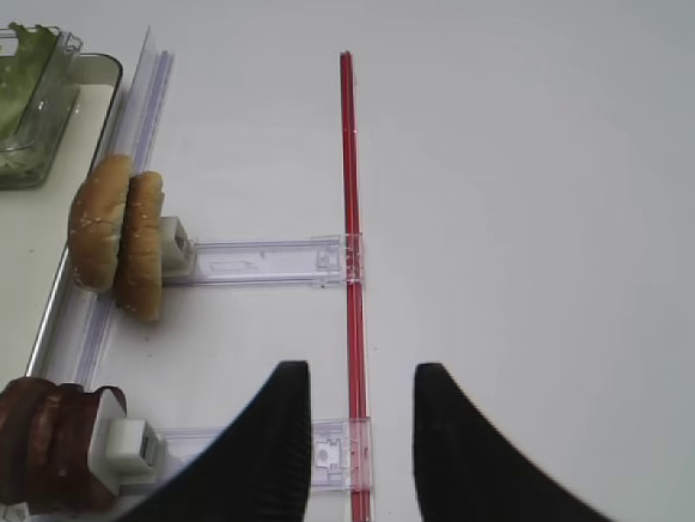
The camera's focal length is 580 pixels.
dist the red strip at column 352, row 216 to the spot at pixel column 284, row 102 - 133 mm
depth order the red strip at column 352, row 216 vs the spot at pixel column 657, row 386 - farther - the red strip at column 352, row 216
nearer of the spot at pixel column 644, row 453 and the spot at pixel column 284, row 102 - the spot at pixel column 644, row 453
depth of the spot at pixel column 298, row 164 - 446 mm
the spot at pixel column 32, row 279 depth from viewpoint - 387 mm
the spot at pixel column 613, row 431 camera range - 331 mm
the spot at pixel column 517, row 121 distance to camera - 468 mm
